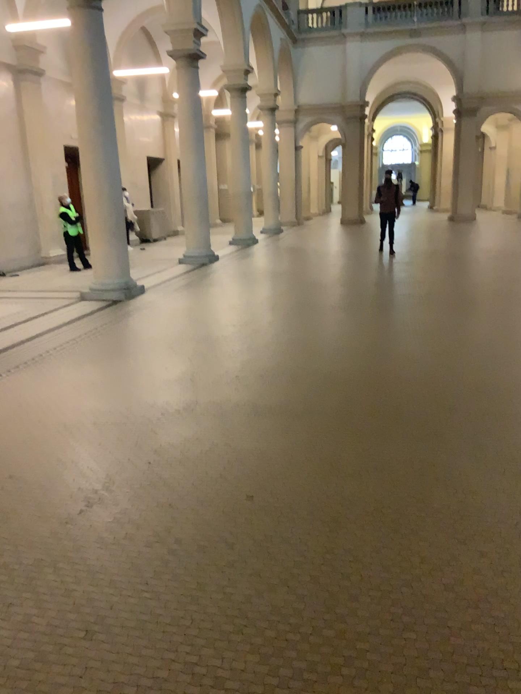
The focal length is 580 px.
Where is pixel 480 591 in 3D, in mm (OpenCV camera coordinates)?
(838, 955, 2191)

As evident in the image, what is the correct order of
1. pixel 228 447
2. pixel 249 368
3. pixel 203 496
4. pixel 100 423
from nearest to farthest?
pixel 203 496 → pixel 228 447 → pixel 100 423 → pixel 249 368

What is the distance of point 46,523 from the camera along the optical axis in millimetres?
2740

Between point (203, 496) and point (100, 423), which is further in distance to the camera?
point (100, 423)

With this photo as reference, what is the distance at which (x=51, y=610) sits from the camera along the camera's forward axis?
2166 mm

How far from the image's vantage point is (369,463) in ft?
10.6

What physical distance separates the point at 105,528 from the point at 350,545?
3.68 feet

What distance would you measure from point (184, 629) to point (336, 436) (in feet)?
5.79

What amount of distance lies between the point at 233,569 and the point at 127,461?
1230mm

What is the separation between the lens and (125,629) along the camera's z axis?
6.78 feet

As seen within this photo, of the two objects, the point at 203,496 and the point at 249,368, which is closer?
the point at 203,496

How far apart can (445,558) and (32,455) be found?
2390 mm

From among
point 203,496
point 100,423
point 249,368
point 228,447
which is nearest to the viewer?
point 203,496

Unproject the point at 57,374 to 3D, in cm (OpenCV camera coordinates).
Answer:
(-173, 30, 495)

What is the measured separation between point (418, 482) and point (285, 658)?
134cm

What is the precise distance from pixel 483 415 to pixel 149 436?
2.20 m

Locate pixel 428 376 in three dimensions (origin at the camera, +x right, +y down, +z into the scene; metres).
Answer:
(1.34, 0.30, 4.57)

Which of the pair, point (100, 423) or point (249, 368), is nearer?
point (100, 423)

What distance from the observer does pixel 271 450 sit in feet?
11.3

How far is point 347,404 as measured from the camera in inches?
162

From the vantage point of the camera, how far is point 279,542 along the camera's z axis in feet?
8.32

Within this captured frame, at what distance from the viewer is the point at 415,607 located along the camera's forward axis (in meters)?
2.12

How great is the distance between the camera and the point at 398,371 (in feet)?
15.4
